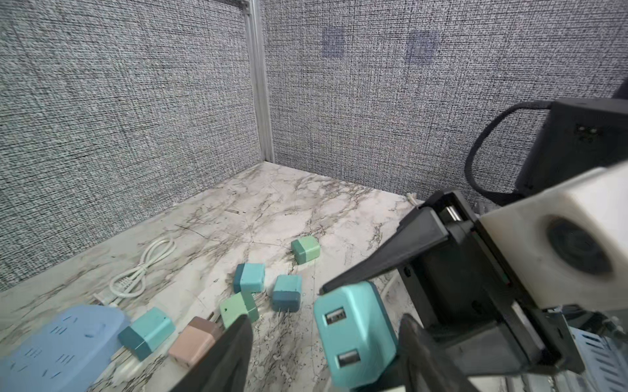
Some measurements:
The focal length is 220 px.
[request] gripper moves left: farther from the teal plug located at (356, 332)?
Options: Yes | No
[reply] Yes
[request] Horizontally speaking, would a leftward step take the gripper away from the light green plug located at (306, 248)?
Options: Yes | No
[reply] No
[request] The teal plug located at (356, 332) is where the light green plug located at (306, 248) needs to go. Does it have to move closer to the camera or farther from the camera?
Options: farther | closer
[reply] closer
